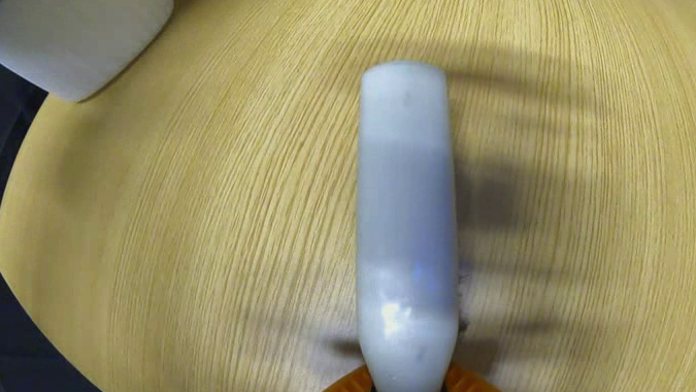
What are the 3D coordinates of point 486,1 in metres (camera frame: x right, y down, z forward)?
(0.100, -0.178, 0.202)

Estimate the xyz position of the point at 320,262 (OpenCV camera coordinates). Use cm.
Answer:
(-1.5, 3.9, 16.7)

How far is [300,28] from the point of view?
0.741 feet

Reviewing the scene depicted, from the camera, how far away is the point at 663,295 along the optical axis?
11.2 centimetres

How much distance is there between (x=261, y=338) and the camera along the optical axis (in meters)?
0.161

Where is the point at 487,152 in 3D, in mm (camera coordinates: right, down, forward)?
(73, -28, 162)

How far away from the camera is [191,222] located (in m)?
0.194

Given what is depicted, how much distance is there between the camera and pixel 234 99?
0.216 meters

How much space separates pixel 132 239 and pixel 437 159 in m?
0.216

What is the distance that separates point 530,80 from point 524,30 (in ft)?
0.194

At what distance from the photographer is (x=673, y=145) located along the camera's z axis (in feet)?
0.437

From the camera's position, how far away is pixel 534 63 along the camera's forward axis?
0.174m

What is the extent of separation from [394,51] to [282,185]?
0.399ft

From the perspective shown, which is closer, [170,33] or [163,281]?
[163,281]

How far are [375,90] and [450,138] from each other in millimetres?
41

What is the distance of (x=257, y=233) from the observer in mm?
180

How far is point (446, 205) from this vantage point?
0.121 m

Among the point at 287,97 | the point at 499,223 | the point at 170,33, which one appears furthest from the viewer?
the point at 170,33

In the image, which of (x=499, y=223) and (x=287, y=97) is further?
(x=287, y=97)

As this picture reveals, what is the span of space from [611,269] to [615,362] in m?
0.060

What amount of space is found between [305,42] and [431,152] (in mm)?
157

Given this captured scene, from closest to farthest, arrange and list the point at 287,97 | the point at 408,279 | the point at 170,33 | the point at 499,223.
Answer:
1. the point at 408,279
2. the point at 499,223
3. the point at 287,97
4. the point at 170,33
